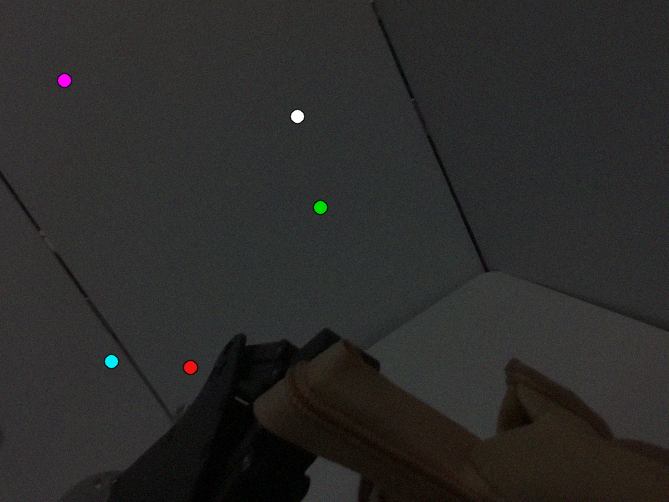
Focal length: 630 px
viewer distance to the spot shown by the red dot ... 67.8 cm
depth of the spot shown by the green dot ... 68.2 cm
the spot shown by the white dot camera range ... 65.0 cm
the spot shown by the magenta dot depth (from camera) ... 57.5 cm
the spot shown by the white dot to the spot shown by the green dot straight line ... 9.9 cm
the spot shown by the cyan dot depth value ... 64.9 cm
